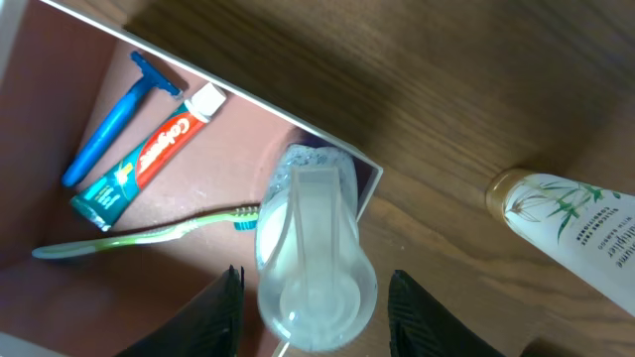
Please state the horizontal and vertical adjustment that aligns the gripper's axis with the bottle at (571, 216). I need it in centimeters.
Right: 14.9 cm, then down: 2.7 cm

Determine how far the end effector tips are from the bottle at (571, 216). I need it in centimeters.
Roughly 17.6 cm

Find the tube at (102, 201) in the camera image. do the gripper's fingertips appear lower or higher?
Lower

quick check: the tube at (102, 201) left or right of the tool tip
Left

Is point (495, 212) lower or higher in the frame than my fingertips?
Higher

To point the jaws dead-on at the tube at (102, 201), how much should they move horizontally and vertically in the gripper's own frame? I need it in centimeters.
Left: 16.2 cm, then down: 4.7 cm

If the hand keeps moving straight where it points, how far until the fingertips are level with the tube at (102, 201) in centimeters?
Roughly 14.1 cm

